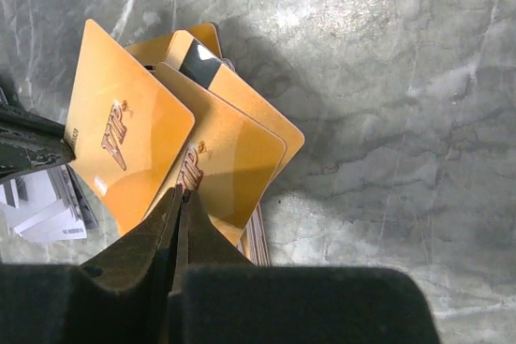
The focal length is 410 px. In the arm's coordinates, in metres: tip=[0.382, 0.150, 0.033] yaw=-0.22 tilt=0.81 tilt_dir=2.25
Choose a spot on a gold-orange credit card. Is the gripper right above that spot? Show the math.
Gold-orange credit card: at (225, 166)
Spot straight below the gripper: (220, 175)
Error right in the picture ≈ 0.016 m
Error up in the picture ≈ 0.016 m
Picture right, in the arm's axes = (cos(yaw), sin(yaw)) = (cos(-0.22), sin(-0.22)) = (0.976, -0.218)
Picture up, in the arm's axes = (-sin(yaw), cos(yaw)) = (0.218, 0.976)
Move = error right × picture right + error up × picture up = 0.016 × (0.976, -0.218) + 0.016 × (0.218, 0.976) = (0.019, 0.012) m
Target = tip + move = (0.382, 0.150) + (0.019, 0.012) = (0.401, 0.162) m
Distance to move = √(0.019² + 0.012²) = 0.022 m
Lined up (within 0.02 m)? 0.022 ≥ 0.02, so no
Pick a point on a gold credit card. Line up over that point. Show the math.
Gold credit card: at (192, 59)
Spot straight below the gripper: (220, 175)
Error right in the picture ≈ 0.000 m
Error up in the picture ≈ 0.049 m
Picture right, in the arm's axes = (cos(yaw), sin(yaw)) = (cos(-0.22), sin(-0.22)) = (0.976, -0.218)
Picture up, in the arm's axes = (-sin(yaw), cos(yaw)) = (0.218, 0.976)
Move = error right × picture right + error up × picture up = 0.000 × (0.976, -0.218) + 0.049 × (0.218, 0.976) = (0.011, 0.048) m
Target = tip + move = (0.382, 0.150) + (0.011, 0.048) = (0.393, 0.198) m
Distance to move = √(0.011² + 0.048²) = 0.049 m
Lined up to begin with (within 0.02 m)? 0.049 ≥ 0.02, so no
